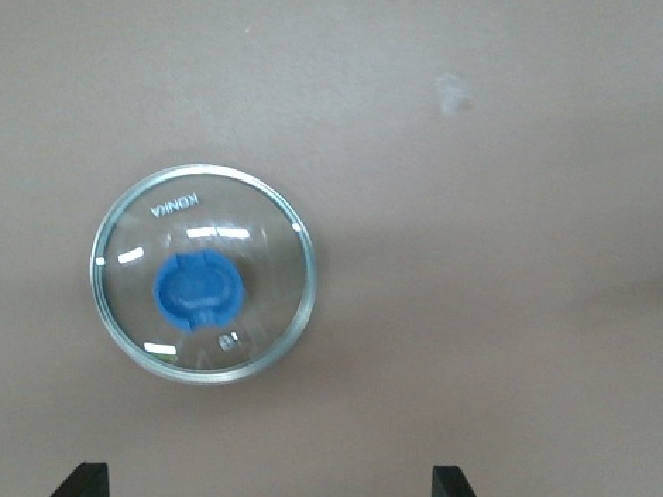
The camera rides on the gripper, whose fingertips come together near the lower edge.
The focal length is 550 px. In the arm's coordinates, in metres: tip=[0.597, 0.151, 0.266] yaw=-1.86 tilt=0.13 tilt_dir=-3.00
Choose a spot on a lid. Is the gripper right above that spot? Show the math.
Lid: at (263, 249)
Spot straight below the gripper: (275, 277)
Gap right in the image ~ -0.009 m
Gap up in the image ~ 0.022 m
Image right, in the arm's axes = (cos(yaw), sin(yaw)) = (cos(-1.86), sin(-1.86)) = (-0.285, -0.958)
Image up, in the arm's axes = (-sin(yaw), cos(yaw)) = (0.958, -0.285)
Move = gap right * image right + gap up * image up = -0.009 * (-0.285, -0.958) + 0.022 * (0.958, -0.285) = (0.024, 0.002) m
Target = tip + move = (0.597, 0.151) + (0.024, 0.002) = (0.621, 0.153) m
Distance to move = sqrt(0.024**2 + 0.002**2) = 0.024 m
Lined up (within 0.02 m)? 0.024 >= 0.02, so no
